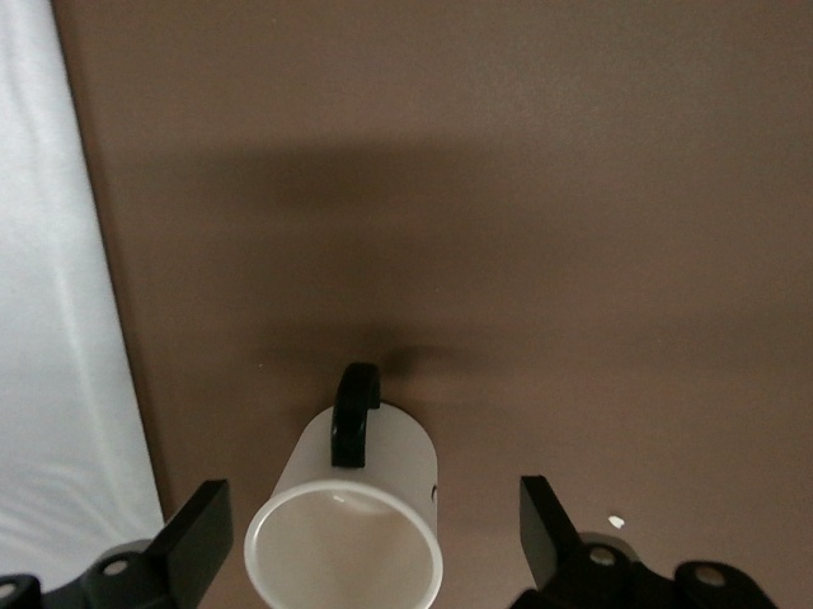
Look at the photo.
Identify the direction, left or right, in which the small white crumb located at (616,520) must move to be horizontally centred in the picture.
left
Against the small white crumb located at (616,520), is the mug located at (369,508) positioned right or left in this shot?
left
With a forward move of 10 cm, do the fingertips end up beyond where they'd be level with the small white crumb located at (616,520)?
no
